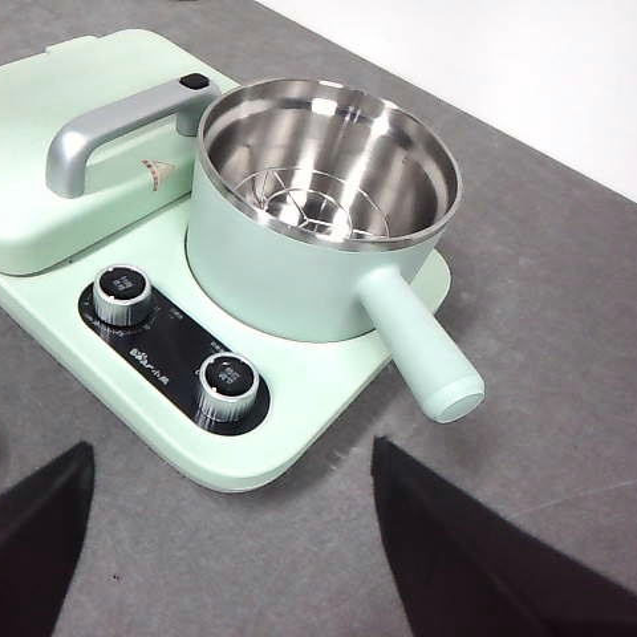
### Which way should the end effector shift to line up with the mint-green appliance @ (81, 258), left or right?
left

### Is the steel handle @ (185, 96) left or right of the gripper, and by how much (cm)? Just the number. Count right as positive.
-3.1

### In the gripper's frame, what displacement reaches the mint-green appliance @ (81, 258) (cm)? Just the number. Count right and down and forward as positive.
(-9.6, 3.1, 26.4)

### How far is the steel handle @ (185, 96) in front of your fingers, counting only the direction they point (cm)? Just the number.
31.2

